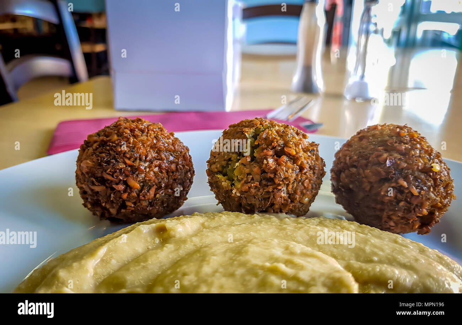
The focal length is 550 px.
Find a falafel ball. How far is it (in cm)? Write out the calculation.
Location: (392, 179)
Opposite edges: (336, 152), (447, 206)
Size in pixels = sqrt((447 - 336)^2 + (206 - 152)^2) = 123 px
True size: about 4.8 cm
Distance from the camera = focal length * true size / size in pixels = 550 * 4.8 / 123 = 21.5 cm
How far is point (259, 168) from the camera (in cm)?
21.1
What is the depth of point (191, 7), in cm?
31.0
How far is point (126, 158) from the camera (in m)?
0.21
